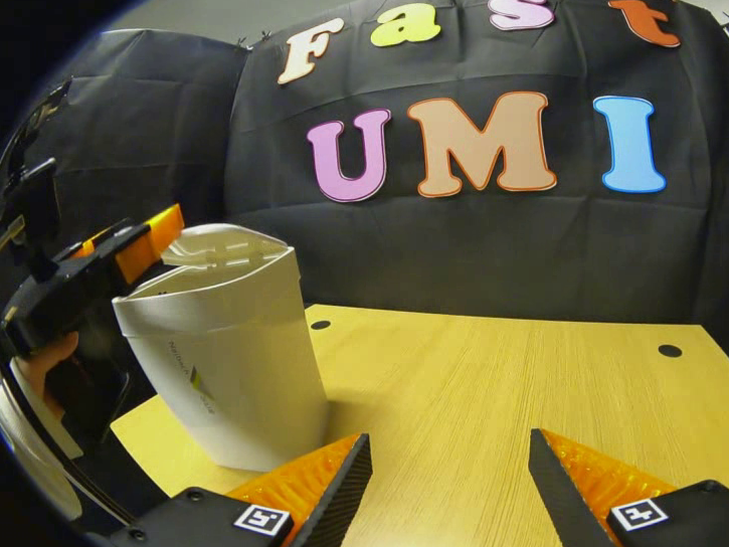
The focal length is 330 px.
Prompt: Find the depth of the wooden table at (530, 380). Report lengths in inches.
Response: 18.5 in

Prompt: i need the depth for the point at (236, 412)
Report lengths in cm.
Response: 31.3 cm

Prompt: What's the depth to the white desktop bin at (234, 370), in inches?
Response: 11.9 in

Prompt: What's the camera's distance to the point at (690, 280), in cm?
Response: 49.4 cm

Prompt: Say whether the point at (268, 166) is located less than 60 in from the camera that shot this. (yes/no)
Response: Yes

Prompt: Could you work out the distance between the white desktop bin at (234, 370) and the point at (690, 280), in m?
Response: 0.907 m

